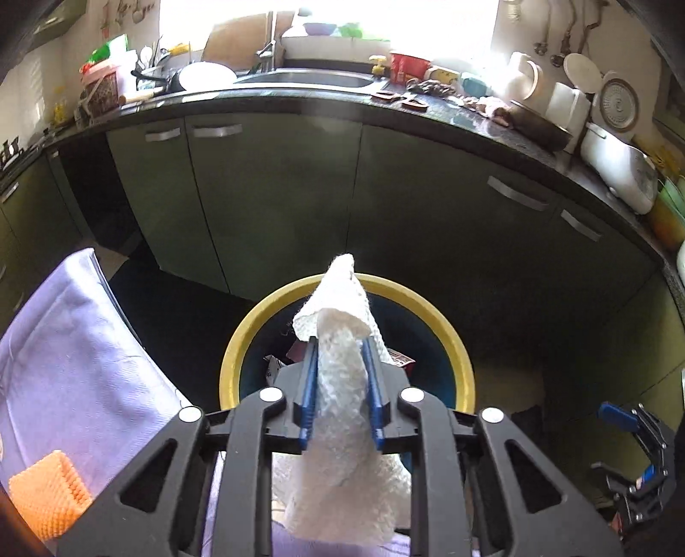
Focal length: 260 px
1. So how far away from us is pixel (132, 250) in this picture? Give it in centimetres. Just the number.
95.8
2. Depth reading at pixel (280, 301)? Give it in centimetres. Just the number.
25.5
3. distance pixel (132, 250) and pixel (371, 346)
Give it in centimetres. Just the number.
132.0
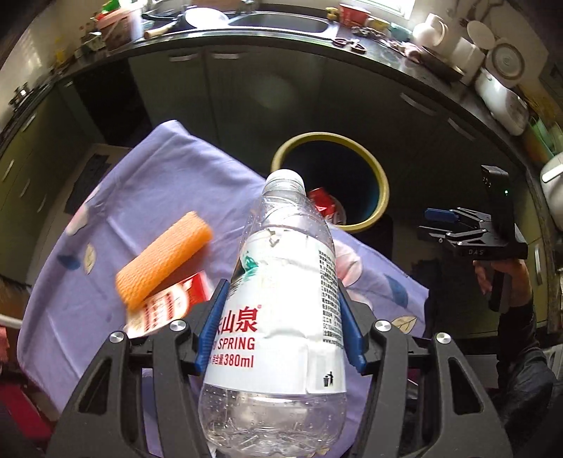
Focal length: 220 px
4. So how far away from us is pixel (230, 150) in this picture? Give it in centimetres. Just the number.
96.4
5. Depth reading at pixel (215, 62)? Give it in centimetres. Just the number.
53.6
6. distance pixel (230, 150) and pixel (289, 390)
Give it in centimetres. Just the number.
103.5
